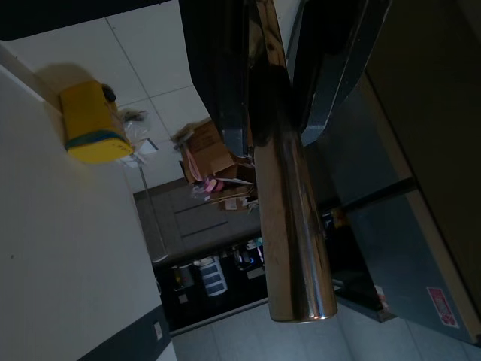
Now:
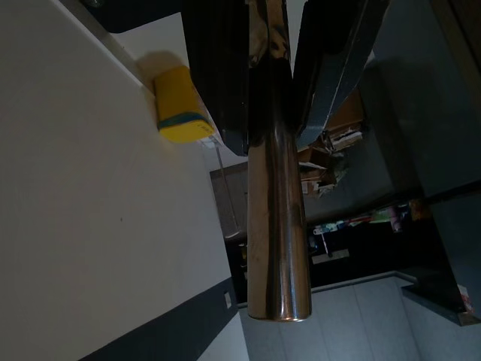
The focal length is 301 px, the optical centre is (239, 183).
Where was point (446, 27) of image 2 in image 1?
hidden
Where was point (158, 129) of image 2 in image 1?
[66, 150]
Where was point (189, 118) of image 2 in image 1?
[102, 137]
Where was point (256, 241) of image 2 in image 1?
on the gripper
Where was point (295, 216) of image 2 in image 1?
on the gripper
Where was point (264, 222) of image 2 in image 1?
on the gripper
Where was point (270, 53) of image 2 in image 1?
moved
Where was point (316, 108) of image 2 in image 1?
on the gripper
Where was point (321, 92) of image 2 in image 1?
on the gripper
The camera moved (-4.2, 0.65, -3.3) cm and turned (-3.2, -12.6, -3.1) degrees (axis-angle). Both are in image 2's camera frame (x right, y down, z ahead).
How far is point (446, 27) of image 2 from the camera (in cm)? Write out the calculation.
Same point in image 1: hidden, so can't triangulate
Depth ≈ 88.8 cm
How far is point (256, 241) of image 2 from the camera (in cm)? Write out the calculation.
Same point in image 1: it moves with the camera, so can't triangulate
Depth ≈ 7.9 cm
